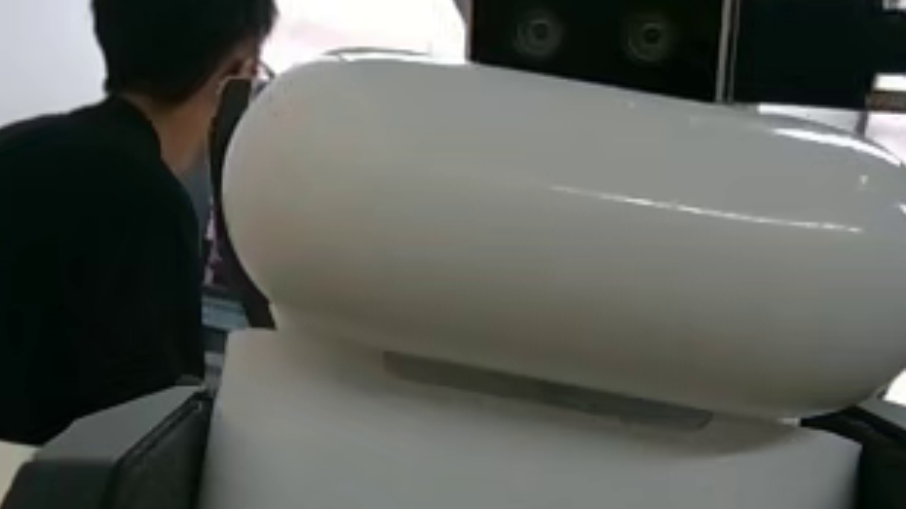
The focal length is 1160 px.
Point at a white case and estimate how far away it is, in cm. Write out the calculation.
Location: (565, 422)
Opposite edges: (220, 380), (855, 485)
Size in pixels = √((855 - 220)² + (485 - 380)²) = 644 px
Physical size ≈ 4.9 cm
Distance = focal length · physical size / size in pixels = 1160 · 4.9 / 644 = 8.8 cm
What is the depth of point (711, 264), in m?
0.077
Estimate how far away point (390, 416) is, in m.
0.087
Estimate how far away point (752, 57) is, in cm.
17.3
